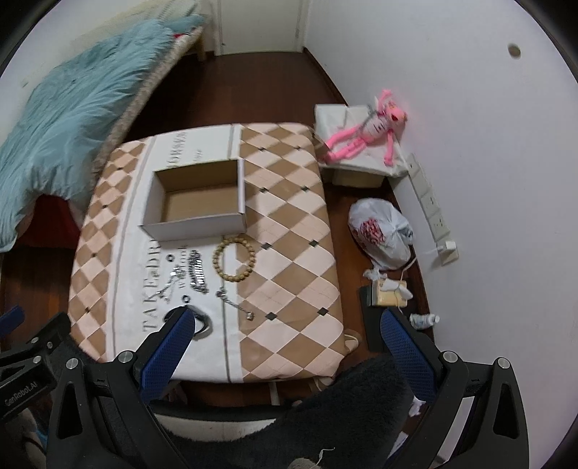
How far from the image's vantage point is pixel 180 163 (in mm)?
450

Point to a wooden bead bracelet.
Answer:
[234, 261]

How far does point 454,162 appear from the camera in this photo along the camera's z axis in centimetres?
52.8

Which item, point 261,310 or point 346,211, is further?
point 346,211

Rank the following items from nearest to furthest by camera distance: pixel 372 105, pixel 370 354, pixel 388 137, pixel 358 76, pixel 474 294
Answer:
pixel 474 294 < pixel 370 354 < pixel 388 137 < pixel 372 105 < pixel 358 76

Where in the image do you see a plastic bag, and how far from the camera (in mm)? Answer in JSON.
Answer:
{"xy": [381, 231], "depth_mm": 717}

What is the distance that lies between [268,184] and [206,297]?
0.816 ft

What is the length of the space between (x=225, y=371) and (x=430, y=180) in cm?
83.6

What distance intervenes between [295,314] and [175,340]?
0.279 meters

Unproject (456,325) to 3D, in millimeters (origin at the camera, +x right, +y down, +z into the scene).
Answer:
(585, 279, 569)

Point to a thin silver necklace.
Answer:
(170, 283)

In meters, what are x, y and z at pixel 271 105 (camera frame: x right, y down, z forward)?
(-0.107, -0.913, 1.247)

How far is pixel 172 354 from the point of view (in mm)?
78

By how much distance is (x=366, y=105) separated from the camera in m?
0.915

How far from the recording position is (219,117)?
1.170 m

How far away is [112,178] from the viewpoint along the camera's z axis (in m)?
0.424

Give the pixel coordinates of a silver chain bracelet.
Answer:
[198,271]

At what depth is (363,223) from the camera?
0.775 meters

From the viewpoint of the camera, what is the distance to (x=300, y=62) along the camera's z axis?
1.624m

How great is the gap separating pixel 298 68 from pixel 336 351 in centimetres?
217.5

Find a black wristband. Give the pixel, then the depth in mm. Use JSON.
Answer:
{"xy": [202, 321], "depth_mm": 328}

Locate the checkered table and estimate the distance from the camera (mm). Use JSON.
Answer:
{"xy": [289, 253], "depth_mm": 387}

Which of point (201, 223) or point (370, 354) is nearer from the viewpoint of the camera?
point (201, 223)
